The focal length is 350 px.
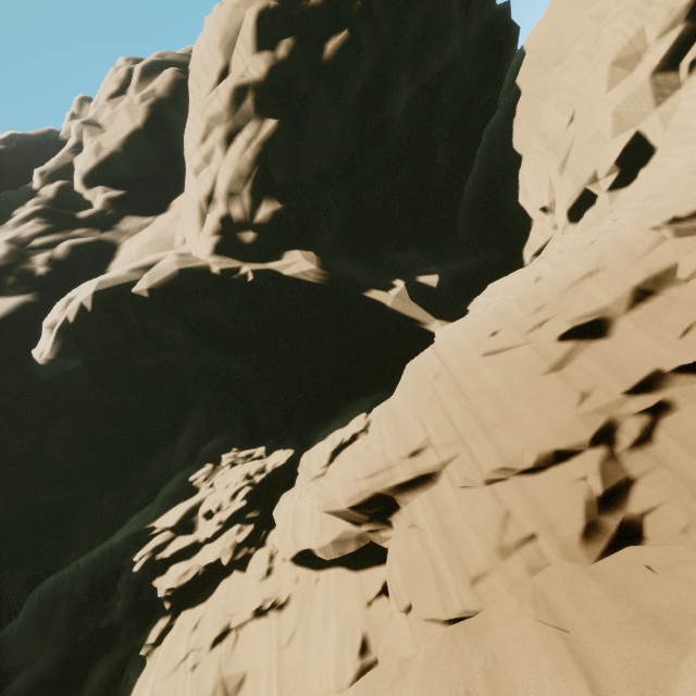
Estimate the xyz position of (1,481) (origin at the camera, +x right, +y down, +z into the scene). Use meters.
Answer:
(-20.59, 7.92, 20.69)

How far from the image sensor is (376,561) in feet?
35.0

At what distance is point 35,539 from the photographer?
2081 centimetres

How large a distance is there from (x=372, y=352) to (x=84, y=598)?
708 inches

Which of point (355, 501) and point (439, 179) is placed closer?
point (355, 501)

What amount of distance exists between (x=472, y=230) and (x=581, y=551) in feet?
58.9

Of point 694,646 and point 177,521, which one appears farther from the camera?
point 177,521

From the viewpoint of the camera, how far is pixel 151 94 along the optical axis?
34750 mm

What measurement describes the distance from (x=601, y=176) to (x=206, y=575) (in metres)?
22.0

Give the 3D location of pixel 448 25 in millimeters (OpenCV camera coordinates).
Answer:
(6779, -21731, 23453)

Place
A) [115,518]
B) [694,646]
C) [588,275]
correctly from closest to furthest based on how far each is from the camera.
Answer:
[694,646], [588,275], [115,518]

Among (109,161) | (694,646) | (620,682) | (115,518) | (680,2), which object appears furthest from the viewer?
(109,161)

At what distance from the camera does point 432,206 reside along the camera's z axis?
23734 mm

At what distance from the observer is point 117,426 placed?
70.0ft

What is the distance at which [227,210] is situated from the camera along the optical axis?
2225cm

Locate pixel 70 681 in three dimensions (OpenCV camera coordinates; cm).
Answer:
(-1166, 1399, 1460)

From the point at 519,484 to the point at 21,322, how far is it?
32668 mm

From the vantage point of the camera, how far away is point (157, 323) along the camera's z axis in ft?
65.7

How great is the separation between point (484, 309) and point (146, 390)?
20092mm

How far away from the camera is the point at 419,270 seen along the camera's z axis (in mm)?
19641

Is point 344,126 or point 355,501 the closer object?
point 355,501

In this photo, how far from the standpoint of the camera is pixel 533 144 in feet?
52.9

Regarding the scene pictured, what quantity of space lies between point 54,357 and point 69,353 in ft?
3.25
